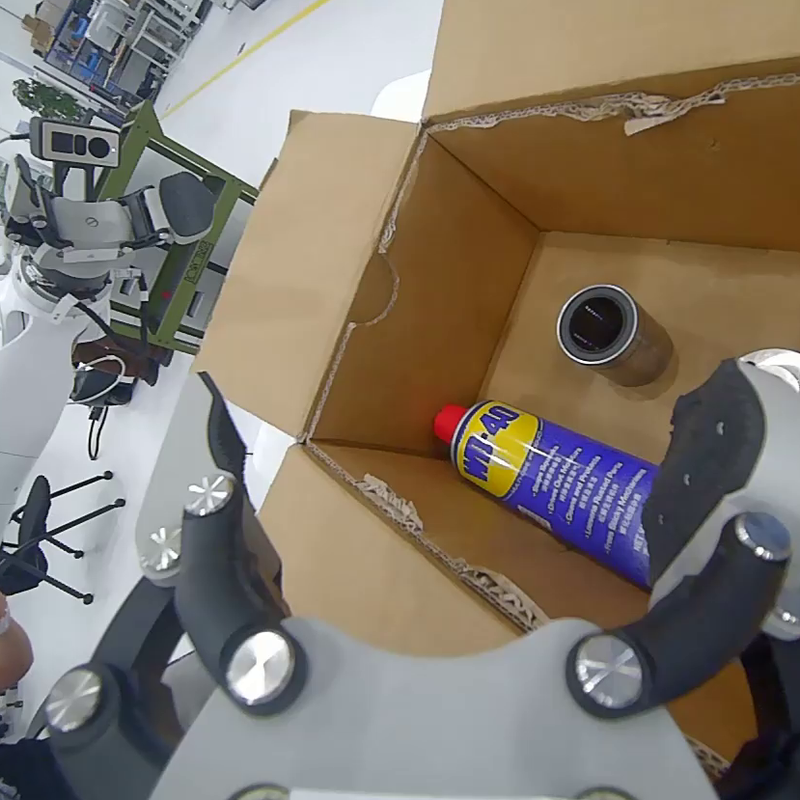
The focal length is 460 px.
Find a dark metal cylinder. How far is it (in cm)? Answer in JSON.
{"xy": [608, 332], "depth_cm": 29.9}
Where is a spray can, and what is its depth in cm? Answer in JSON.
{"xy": [582, 487], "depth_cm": 26.6}
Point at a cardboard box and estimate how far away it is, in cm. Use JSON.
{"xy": [792, 105], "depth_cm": 17.2}
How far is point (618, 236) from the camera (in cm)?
36.3
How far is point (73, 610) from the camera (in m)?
2.31
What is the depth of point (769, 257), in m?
0.29
